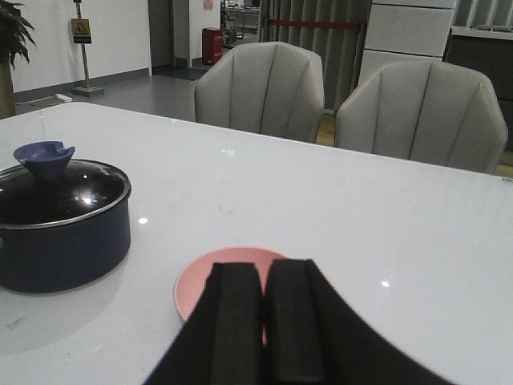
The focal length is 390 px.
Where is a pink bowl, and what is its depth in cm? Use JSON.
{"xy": [189, 285], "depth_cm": 40.0}
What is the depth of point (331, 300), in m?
0.091
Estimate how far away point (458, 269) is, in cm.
51.8
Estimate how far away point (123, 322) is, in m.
0.402
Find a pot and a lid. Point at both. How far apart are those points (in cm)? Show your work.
Pot: at (65, 224), depth ≈ 40.0 cm
Lid: at (91, 186), depth ≈ 46.7 cm
Difference in the image plane ≈ 3.8 cm
Depth difference = 46.7 − 40.0 = 6.7 cm
Total distance = √(difference in the image plane² + depth difference²) = √(3.8² + 6.7²) = 7.7 cm
